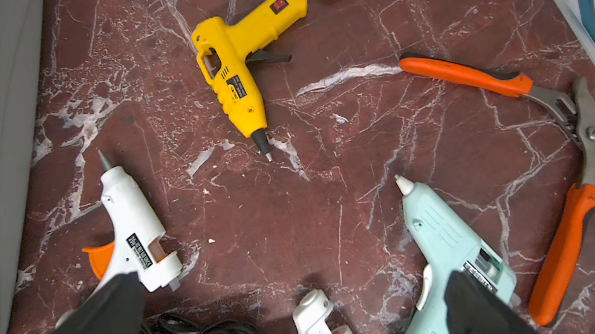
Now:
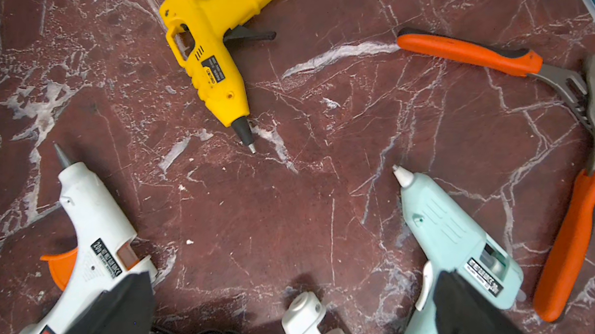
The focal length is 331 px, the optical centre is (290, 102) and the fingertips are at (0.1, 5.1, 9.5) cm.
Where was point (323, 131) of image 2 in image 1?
[332, 143]
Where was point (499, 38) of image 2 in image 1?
[493, 62]
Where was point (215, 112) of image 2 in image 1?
[237, 124]
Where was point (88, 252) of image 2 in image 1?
[124, 245]
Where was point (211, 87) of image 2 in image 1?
[234, 103]
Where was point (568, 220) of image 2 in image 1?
[560, 231]
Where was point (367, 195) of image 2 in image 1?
[372, 202]
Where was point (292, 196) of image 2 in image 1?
[303, 202]
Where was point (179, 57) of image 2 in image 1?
[207, 76]
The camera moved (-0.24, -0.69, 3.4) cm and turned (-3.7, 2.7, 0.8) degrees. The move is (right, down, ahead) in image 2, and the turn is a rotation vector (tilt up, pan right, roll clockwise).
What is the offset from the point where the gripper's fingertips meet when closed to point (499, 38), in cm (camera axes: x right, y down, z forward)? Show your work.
Match in image 1: (493, 62)
Lens distortion: small
With the camera's turn undone = (493, 62) rotated by (3.7, -2.7, -0.8) degrees = (473, 39)
Parallax in x = 473 - 499 = -26 px
Pixels from centre = 473 - 290 = 183 px
Depth = (focal length * move right - pixels from centre * move ahead) / parallax = (331 * (-0.24) - 183 * 3.4) / (-26) = (-79.44 - 622.2) / (-26) = -701.64 / (-26) = 27.0 cm
Right of the camera ~ 17.1 cm
Down from the camera ~ -4.8 cm
From the fingertips = (right, down, depth) - fingertips = (17.1, -4.8, 27.0) - (0.1, 5.1, 9.5) = (17.0, -9.9, 17.5) cm
Between the fingers? no
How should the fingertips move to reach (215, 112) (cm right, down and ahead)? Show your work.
Match in image 1: (237, 124)
Lens distortion: small
With the camera's turn undone = (237, 124) rotated by (3.7, -2.7, -0.8) degrees = (221, 104)
Parallax in y = 104 - 112 = -8 px, too small to triangulate
Depth ~ 25.6 cm
Right of the camera = (x - centre x) * depth / focal length = (215 - 290) * 25.6 / 331 = -5.8 cm
Down from the camera = (y - centre y) * depth / focal length = (112 - 102) * 25.6 / 331 = 0.8 cm
From the fingertips = (right, down, depth) - fingertips = (-5.8, 0.8, 25.6) - (0.1, 5.1, 9.5) = (-5.9, -4.3, 16.1) cm
Between the fingers? no
